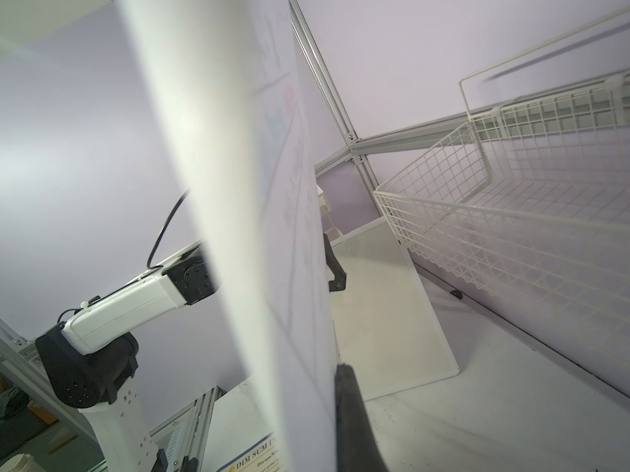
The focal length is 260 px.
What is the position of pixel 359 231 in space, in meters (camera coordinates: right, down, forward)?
(0.084, -0.008, 0.484)

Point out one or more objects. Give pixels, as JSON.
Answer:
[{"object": "wire rack", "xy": [553, 228]}]

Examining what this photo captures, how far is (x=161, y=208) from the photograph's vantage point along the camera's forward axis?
0.730 m

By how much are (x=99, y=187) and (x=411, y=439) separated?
858mm

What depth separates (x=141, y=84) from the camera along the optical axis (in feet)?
2.172

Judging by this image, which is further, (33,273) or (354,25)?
(33,273)

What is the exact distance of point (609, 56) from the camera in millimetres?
185

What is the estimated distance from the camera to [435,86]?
0.373 meters

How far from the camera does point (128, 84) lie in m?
0.657

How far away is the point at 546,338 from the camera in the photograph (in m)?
0.439

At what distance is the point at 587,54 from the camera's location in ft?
0.645

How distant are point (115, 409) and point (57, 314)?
45.4 cm

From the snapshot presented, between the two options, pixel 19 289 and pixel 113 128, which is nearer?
pixel 113 128

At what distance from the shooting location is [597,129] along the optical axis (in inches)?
7.96

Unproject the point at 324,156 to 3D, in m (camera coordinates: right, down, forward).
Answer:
(0.030, -0.219, 0.776)

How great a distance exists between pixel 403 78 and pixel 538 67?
228 mm

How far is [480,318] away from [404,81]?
468mm

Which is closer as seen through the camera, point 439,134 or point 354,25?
point 439,134
